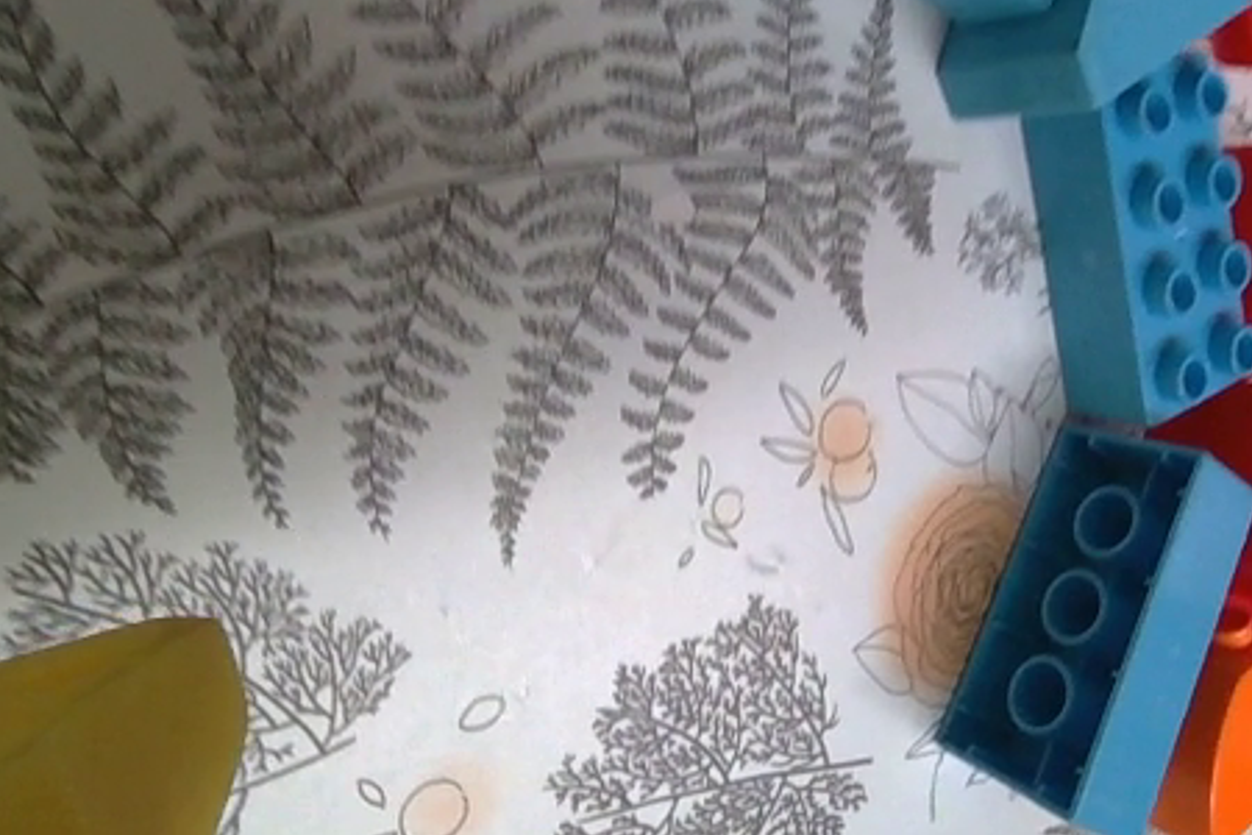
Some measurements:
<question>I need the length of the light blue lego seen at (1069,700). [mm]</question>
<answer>63 mm</answer>
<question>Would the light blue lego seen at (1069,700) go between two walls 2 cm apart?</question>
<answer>no</answer>
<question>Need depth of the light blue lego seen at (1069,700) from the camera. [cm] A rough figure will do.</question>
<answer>18 cm</answer>
